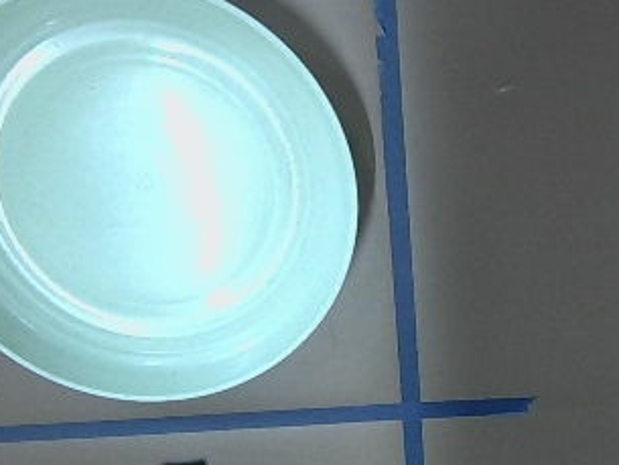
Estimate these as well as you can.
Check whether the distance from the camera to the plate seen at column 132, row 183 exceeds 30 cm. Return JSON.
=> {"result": true}
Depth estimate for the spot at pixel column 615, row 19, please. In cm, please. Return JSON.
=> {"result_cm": 40.0}
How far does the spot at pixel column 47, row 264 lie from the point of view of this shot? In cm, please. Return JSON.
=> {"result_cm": 46.2}
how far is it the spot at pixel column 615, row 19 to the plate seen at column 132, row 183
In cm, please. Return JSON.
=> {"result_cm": 22.7}
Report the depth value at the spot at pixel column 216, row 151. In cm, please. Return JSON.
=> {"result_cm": 43.5}
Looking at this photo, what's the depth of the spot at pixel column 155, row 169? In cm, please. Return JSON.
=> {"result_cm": 44.1}
